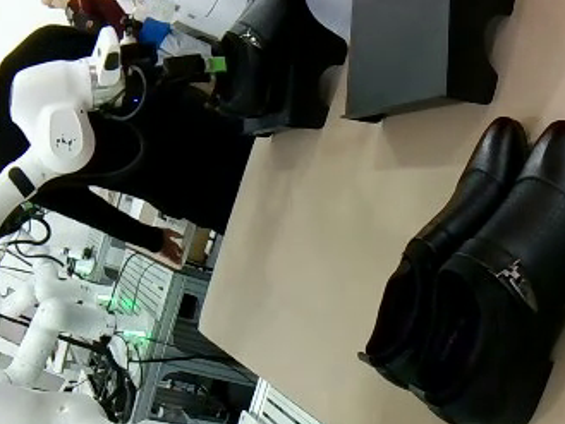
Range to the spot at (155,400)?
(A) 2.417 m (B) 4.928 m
(A)
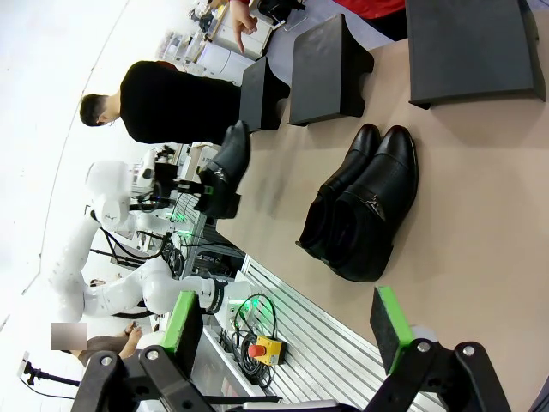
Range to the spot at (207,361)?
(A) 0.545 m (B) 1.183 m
(B)
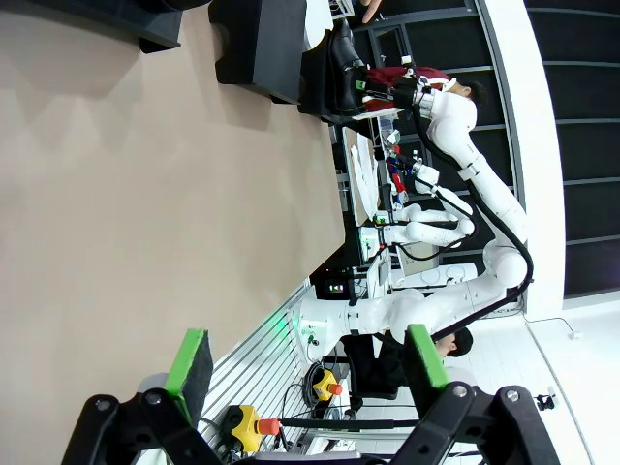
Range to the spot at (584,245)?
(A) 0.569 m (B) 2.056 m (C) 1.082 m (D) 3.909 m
(D)
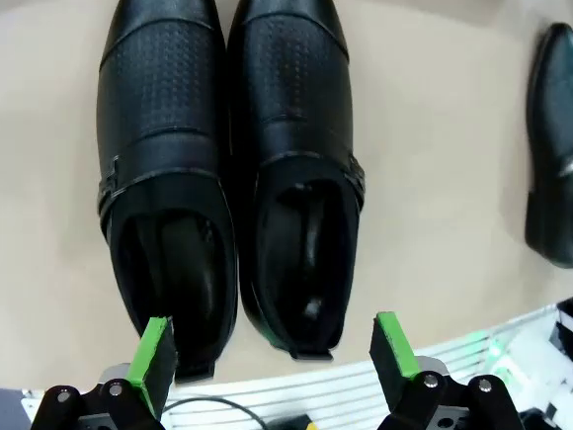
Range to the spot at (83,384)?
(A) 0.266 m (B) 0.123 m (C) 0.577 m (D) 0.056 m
(A)
